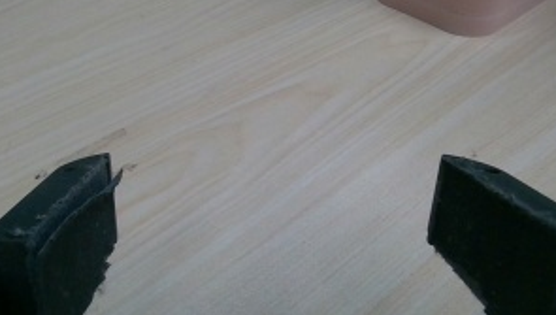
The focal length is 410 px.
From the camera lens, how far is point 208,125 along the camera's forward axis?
21.7 centimetres

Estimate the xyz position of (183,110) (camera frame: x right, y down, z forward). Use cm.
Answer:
(-5.3, -2.6, 22.5)

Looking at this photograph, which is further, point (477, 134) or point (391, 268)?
point (477, 134)

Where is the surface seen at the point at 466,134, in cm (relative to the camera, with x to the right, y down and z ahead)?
(9.2, -1.1, 21.2)

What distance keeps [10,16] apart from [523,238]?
1.193 ft

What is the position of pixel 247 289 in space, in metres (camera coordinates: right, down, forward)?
(-0.012, 0.050, 0.156)

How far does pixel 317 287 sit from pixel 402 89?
130 millimetres

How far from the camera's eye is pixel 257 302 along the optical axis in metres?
0.152

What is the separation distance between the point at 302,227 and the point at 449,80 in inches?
5.16

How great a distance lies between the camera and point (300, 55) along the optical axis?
0.259 m

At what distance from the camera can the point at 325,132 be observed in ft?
0.697

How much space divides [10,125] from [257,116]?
14.1cm

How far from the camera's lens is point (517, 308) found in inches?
3.09

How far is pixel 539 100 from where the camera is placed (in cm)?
22.8

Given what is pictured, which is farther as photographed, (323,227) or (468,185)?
(323,227)

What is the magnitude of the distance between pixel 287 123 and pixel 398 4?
14.1 cm

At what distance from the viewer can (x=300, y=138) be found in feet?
0.687

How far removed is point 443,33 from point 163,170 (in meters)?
0.201

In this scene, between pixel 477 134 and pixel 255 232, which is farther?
pixel 477 134

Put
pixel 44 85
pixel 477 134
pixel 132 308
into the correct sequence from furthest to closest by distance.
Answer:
1. pixel 44 85
2. pixel 477 134
3. pixel 132 308

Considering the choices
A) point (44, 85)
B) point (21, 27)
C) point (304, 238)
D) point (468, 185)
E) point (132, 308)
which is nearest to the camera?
point (468, 185)

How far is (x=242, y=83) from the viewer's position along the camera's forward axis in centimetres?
24.0

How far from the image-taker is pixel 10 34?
0.282 meters
